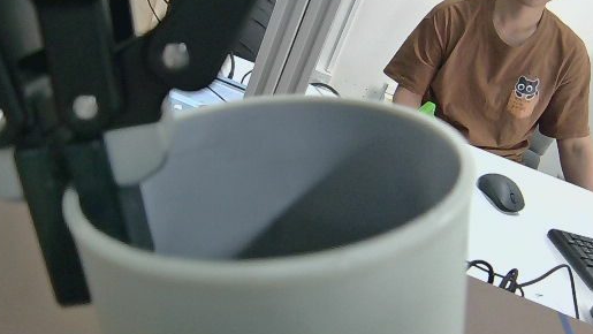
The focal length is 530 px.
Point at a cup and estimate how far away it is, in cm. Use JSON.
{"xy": [303, 275], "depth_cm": 8.2}
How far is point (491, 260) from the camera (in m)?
0.87
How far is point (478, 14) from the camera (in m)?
1.51
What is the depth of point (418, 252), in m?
0.09
